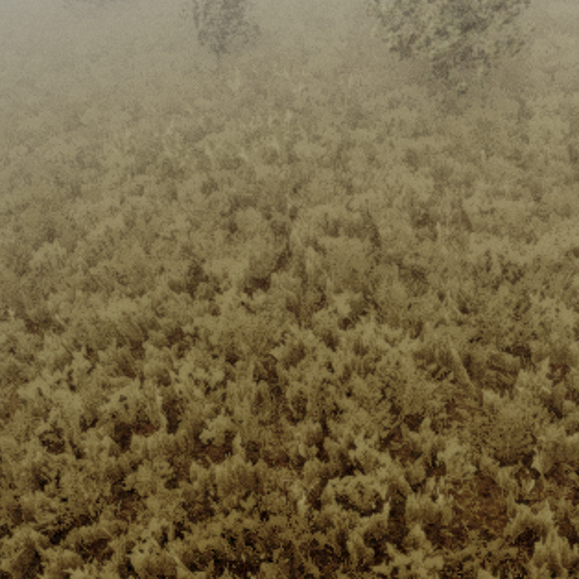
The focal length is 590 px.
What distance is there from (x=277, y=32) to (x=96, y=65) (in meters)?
5.22

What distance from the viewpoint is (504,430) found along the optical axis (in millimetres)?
5321

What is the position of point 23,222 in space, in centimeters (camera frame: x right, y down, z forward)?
(-465, -117, 960)

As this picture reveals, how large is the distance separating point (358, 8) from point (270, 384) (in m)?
14.3

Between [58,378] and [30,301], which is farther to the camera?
[30,301]

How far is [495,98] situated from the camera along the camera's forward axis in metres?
10.2

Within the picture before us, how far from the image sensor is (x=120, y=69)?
52.0 feet

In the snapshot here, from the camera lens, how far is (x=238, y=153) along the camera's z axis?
969cm

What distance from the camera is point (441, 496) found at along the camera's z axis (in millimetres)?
4962

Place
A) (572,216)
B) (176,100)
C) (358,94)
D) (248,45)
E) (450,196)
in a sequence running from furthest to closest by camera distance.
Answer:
(248,45)
(176,100)
(358,94)
(450,196)
(572,216)

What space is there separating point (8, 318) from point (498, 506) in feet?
19.4

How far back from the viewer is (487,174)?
8564 millimetres

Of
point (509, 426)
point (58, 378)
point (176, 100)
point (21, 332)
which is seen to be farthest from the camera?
point (176, 100)

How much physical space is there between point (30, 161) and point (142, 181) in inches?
123

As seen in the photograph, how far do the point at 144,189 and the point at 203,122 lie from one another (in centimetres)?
209

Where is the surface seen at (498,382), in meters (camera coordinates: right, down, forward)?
(1.93, 0.84, 6.23)

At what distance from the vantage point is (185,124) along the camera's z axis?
11.5 m

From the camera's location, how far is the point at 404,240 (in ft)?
25.1

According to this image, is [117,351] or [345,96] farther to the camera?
[345,96]

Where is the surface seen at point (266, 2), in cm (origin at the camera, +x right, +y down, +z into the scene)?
(-79, -971, 1916)

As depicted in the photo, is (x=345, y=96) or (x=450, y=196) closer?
(x=450, y=196)

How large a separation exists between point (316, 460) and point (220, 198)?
15.0ft

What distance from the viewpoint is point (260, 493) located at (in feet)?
18.1
